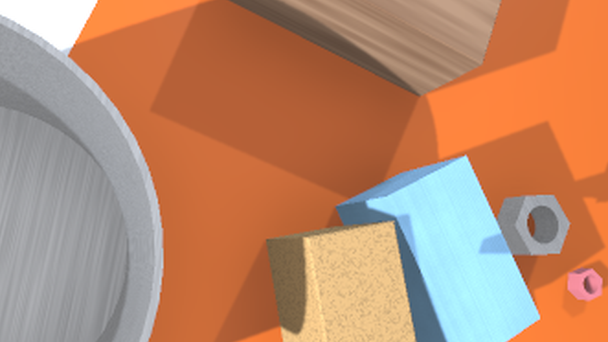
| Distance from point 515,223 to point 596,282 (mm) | 71 |
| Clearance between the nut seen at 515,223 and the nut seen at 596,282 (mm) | 25 |
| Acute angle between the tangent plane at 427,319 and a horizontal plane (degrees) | 90 |
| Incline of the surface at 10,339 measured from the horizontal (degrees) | 0 |
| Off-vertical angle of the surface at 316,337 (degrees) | 1 |
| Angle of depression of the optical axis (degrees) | 69 |
